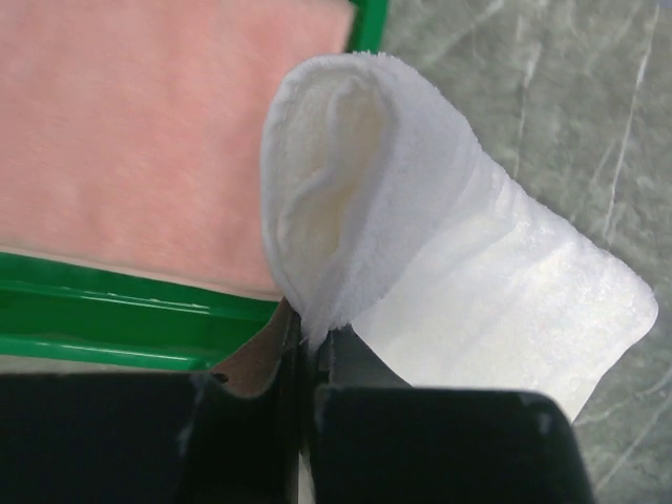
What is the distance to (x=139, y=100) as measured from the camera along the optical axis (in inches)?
9.13

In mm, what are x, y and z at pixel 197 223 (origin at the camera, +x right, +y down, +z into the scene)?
(-84, -19, 252)

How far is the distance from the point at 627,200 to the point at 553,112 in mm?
108

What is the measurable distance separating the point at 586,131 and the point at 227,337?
31.8 cm

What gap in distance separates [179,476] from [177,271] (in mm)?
243

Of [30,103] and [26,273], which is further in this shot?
[26,273]

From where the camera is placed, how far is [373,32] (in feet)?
0.728

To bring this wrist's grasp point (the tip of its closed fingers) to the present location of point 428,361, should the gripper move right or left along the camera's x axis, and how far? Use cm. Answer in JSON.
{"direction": "right", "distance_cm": 5.8}

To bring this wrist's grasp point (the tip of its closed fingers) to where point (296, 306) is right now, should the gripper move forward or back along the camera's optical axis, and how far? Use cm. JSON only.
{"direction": "back", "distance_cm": 2.6}

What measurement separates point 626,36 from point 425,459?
1.330 feet

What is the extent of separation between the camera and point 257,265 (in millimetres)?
261

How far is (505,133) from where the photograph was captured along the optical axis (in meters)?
0.313

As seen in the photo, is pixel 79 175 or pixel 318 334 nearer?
pixel 318 334

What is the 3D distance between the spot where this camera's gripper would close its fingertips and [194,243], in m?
0.135

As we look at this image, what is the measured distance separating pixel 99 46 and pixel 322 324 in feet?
0.701

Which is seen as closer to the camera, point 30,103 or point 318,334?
point 318,334

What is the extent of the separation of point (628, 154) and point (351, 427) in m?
0.406

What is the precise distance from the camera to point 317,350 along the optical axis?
0.307 ft

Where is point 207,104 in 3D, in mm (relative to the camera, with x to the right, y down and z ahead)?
(-74, -87, 237)

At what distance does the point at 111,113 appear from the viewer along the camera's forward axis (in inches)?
9.07

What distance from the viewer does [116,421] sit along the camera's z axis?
32 millimetres

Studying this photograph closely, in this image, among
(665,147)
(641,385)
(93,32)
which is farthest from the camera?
(641,385)

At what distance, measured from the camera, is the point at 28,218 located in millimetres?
233

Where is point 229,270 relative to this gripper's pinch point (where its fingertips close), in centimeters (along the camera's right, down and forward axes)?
(-6.1, -0.8, 11.1)

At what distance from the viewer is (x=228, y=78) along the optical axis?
23.4cm

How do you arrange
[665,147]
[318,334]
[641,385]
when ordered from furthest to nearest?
[641,385], [665,147], [318,334]

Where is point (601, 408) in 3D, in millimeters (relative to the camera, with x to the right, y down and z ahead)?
(261, 151, 399)
